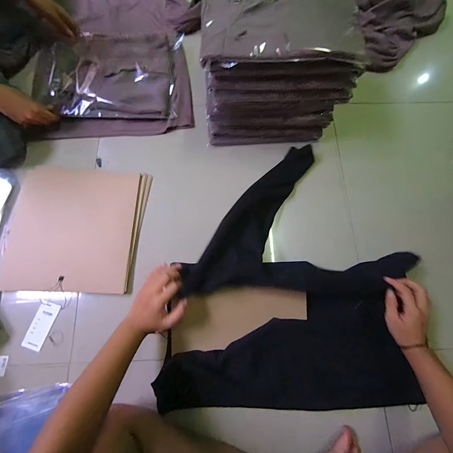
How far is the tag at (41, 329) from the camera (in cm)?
46.4
